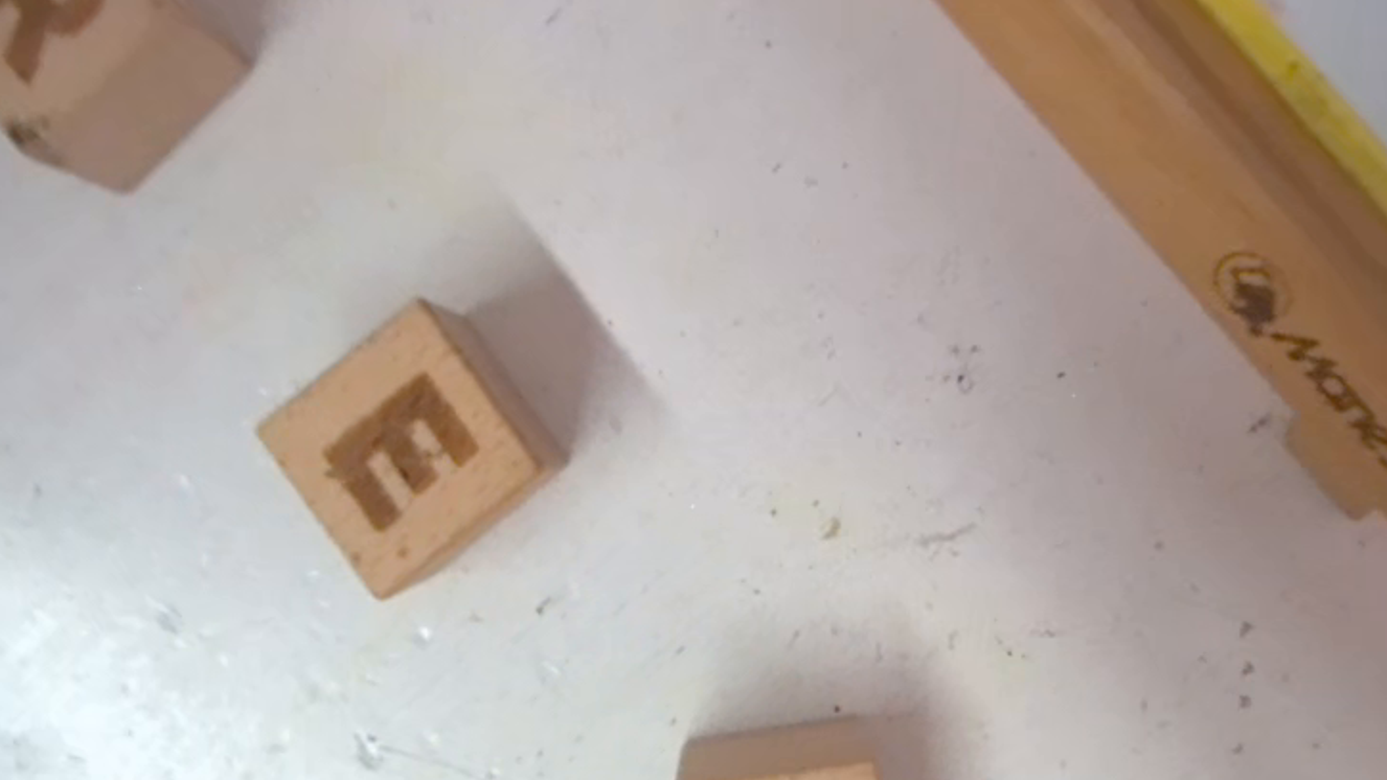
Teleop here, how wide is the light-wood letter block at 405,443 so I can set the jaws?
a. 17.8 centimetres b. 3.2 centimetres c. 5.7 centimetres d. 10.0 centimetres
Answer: b
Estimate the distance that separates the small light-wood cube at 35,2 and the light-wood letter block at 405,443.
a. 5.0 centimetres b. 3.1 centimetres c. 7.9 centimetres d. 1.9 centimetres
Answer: c
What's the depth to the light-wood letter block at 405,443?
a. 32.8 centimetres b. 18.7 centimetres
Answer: b
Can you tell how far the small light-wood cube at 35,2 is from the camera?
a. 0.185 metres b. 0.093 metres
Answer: a
